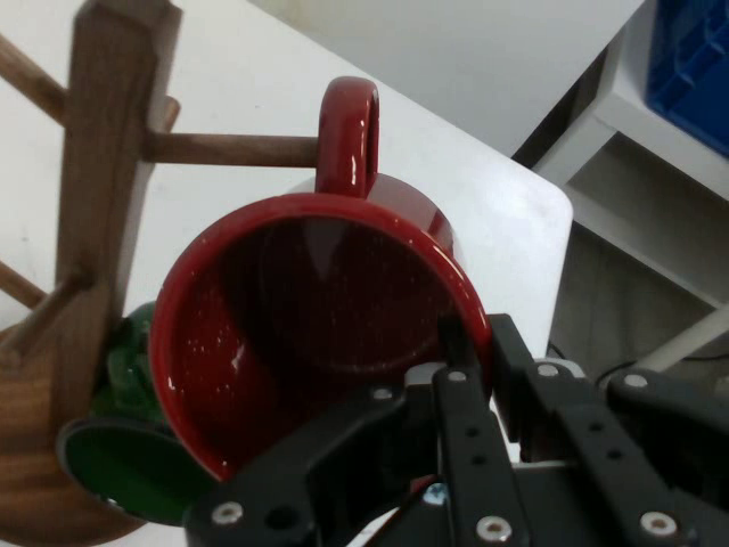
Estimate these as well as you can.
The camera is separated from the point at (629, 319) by 155 cm.
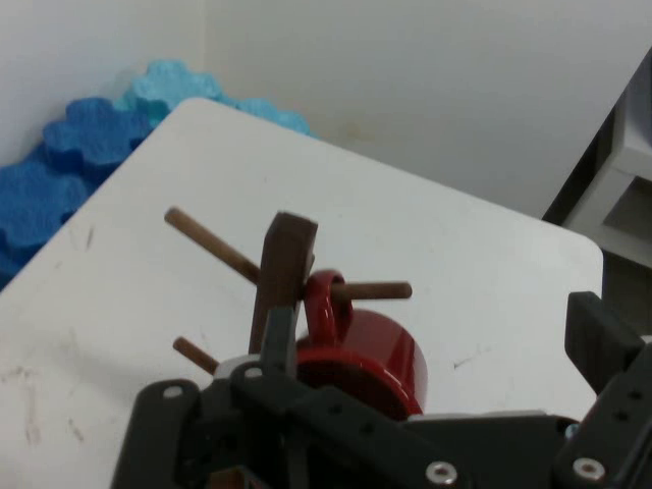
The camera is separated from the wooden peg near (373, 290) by 31 cm.
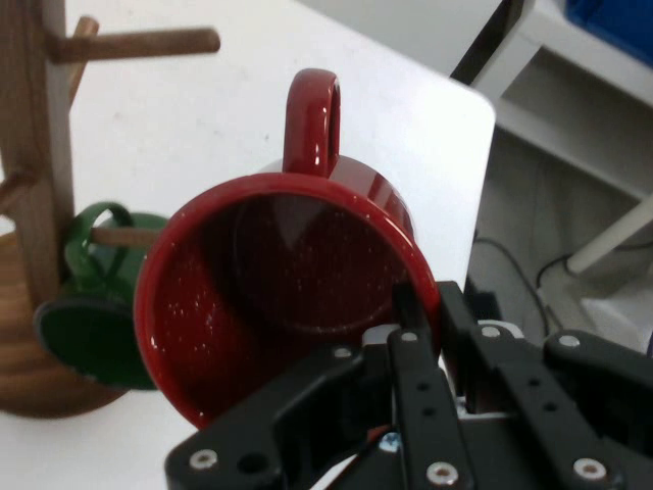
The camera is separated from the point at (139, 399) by 43 cm.
